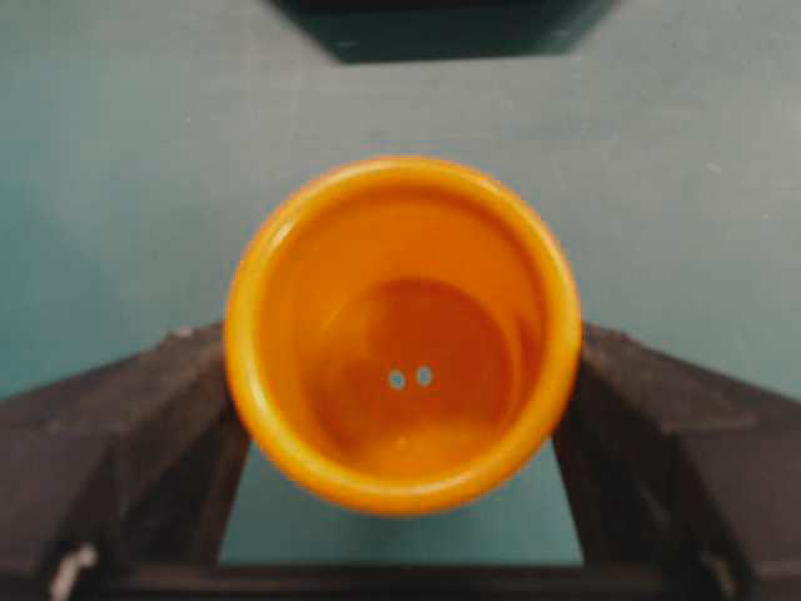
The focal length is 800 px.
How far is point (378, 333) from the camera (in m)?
0.16
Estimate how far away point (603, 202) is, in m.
0.23
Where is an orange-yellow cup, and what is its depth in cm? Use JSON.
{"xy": [404, 319], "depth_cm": 15.8}
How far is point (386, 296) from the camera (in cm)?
15.6
